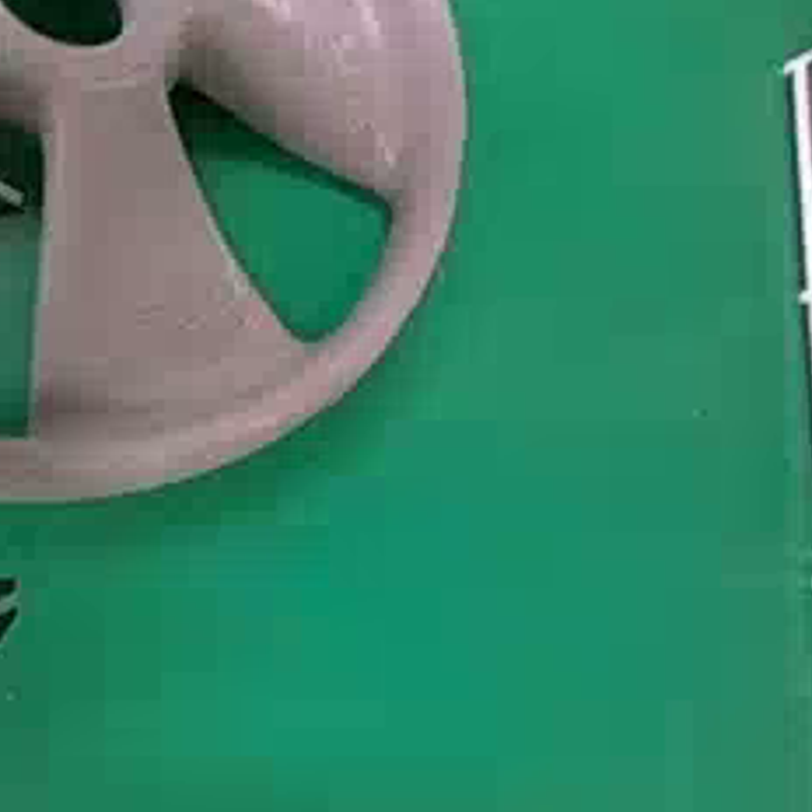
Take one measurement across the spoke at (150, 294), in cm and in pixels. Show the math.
True size ≈ 12.6 cm
Edges: (112, 90), (172, 406)
Size in the image = √((172 - 112)² + (406 - 90)²) = 322 px
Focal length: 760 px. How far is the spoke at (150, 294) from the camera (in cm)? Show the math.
Distance = focal length · true size / size in the image = 760 · 12.6 / 322 = 29.7 cm
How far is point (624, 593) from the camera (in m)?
0.38
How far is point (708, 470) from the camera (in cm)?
41.6
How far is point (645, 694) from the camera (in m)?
0.38
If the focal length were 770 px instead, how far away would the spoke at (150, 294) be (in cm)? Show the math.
Distance = focal length · true size / size in the image = 770 · 12.6 / 322 = 30.1 cm
